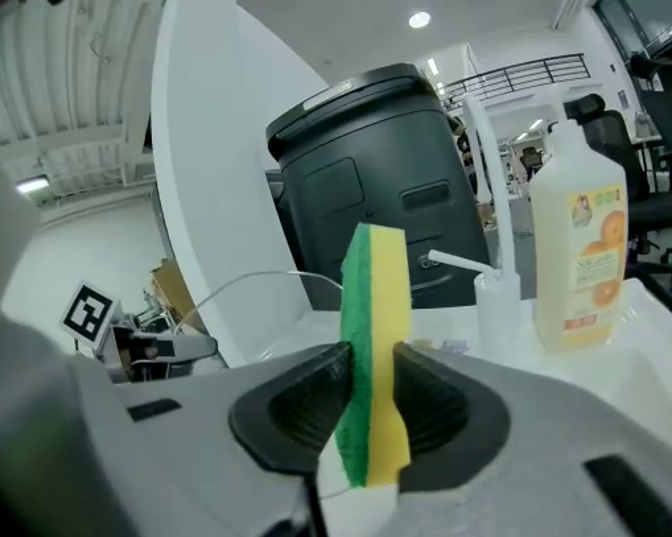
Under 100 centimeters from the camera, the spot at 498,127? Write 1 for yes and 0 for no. 0
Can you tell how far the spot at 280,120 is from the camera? 43.5 centimeters.
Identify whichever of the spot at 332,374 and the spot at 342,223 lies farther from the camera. The spot at 342,223.
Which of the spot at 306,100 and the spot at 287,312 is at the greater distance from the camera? The spot at 287,312.
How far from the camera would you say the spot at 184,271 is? 48.9 centimeters.
